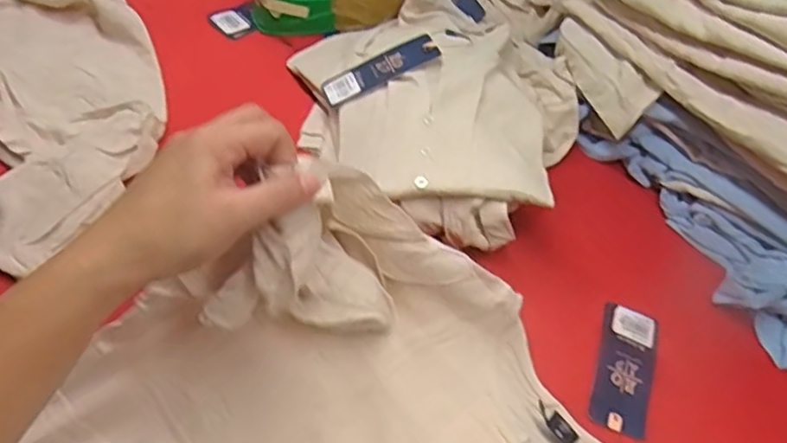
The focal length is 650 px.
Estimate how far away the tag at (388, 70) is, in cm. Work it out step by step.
Endpoints: (325, 99), (435, 44)
True size ≈ 12.4 cm
Apparent size = sqrt((435 - 325)^2 + (99 - 44)^2) = 123 px
Distance = focal length * true size / apparent size = 650 * 12.4 / 123 = 65.5 cm
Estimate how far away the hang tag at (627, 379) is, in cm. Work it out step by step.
Endpoints: (634, 310), (615, 432)
True size ≈ 10.2 cm
Apparent size = sqrt((634 - 615)^2 + (432 - 310)^2) = 123 px
Distance = focal length * true size / apparent size = 650 * 10.2 / 123 = 53.9 cm
